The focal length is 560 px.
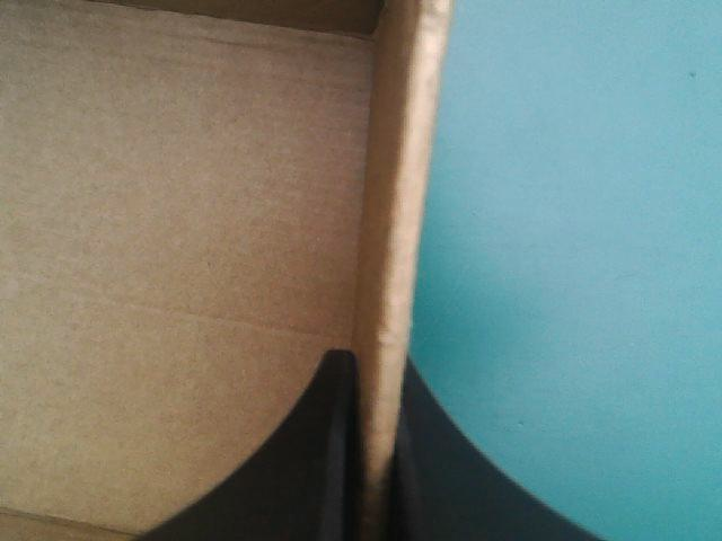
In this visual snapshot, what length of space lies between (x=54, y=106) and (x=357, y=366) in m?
0.131

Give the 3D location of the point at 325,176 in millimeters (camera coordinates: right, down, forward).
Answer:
(-10, -21, 168)

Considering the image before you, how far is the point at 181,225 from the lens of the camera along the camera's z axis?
173 mm

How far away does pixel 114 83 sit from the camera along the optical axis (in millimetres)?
169

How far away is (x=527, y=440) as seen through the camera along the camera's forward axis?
0.186m

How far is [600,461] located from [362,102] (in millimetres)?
139

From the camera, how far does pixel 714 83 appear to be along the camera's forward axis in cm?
17.4

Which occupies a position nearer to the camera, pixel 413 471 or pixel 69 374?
pixel 413 471

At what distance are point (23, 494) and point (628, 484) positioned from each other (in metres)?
0.204

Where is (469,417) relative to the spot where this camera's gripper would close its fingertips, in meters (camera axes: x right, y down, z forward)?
(0.035, 0.026, 0.064)

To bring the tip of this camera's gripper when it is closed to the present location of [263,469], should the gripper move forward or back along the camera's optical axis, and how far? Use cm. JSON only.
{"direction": "back", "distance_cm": 4.8}

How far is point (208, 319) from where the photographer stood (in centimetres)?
17.6

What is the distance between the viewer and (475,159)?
0.592 feet

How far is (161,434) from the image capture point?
18.3cm

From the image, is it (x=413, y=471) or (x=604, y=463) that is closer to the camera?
(x=413, y=471)

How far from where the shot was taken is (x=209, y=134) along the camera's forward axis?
0.168m

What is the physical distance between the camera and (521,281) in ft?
0.598

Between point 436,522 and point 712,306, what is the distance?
0.513 feet

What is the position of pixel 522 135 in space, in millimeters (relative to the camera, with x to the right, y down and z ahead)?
(52, -35, 179)

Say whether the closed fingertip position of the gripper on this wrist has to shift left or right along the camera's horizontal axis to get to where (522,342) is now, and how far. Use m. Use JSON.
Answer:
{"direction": "right", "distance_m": 0.052}

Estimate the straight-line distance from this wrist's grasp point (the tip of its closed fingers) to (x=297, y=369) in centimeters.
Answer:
6.0

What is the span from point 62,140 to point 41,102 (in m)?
0.013

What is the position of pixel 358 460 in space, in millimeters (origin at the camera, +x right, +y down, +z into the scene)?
(0, 34, 89)

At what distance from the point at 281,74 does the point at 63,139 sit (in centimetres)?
7.1
